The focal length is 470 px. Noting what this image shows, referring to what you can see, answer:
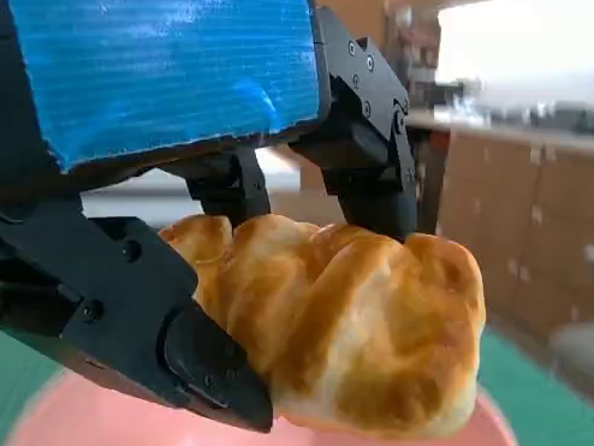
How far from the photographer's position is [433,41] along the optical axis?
3190 millimetres

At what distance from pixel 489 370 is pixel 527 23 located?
2.533m

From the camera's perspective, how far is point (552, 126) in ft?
7.052

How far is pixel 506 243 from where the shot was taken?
2.112 meters

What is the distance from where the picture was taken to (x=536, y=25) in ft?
7.673

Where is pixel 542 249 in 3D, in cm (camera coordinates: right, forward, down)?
(102.8, 192.5, 11.1)

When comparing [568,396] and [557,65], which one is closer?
[568,396]

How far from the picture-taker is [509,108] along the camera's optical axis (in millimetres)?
2539

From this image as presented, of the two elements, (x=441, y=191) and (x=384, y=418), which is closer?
(x=384, y=418)

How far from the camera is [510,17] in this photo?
2515 mm

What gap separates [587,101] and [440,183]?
85.0 centimetres

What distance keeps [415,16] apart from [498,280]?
195.8 centimetres

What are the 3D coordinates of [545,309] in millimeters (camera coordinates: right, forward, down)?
(1026, 1907, 358)

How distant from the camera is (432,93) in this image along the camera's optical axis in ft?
10.117

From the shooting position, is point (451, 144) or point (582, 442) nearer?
point (582, 442)

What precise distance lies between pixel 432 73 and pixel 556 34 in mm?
1018

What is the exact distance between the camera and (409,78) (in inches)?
130.14
